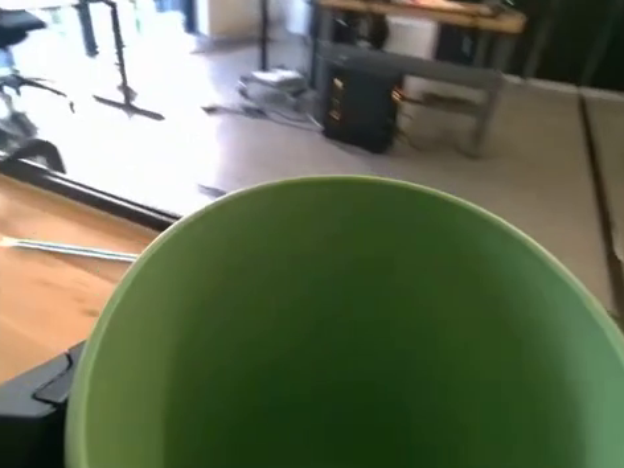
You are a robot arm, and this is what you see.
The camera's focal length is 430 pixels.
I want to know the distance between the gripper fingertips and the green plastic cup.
0.8 cm
